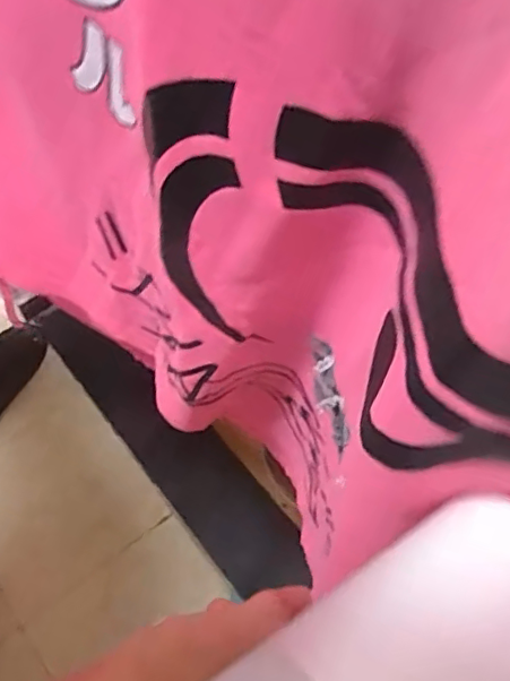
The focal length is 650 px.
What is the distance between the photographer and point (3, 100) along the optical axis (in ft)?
1.294

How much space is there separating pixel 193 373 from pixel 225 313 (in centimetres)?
8.5

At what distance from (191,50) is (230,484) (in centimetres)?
110.0

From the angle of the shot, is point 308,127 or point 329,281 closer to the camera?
point 308,127

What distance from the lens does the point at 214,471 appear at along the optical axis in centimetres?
128.0

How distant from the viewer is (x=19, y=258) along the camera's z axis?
20.81 inches

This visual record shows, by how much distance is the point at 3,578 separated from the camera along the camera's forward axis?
1063mm

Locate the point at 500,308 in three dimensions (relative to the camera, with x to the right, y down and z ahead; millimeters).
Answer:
(65, -8, 179)

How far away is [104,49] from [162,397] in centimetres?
28.9

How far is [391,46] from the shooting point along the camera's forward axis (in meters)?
0.198

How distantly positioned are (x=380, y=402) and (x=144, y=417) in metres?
1.099

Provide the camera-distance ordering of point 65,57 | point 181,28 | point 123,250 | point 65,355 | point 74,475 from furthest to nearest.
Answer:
point 65,355, point 74,475, point 123,250, point 65,57, point 181,28

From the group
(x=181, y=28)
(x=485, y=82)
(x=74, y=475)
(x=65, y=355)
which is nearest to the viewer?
(x=485, y=82)

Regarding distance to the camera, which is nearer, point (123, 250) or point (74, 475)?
point (123, 250)

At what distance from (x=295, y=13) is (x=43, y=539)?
106.6 centimetres

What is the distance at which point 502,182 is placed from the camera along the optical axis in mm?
172

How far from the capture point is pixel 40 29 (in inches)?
12.74

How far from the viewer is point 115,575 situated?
1.046 m

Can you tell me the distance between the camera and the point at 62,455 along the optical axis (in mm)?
1160

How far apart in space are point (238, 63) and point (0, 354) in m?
1.117

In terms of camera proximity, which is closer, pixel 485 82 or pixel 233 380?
pixel 485 82

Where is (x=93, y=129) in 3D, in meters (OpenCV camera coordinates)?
(-0.089, -0.115, 0.355)

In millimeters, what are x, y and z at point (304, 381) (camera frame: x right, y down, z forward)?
(33, 29, 442)
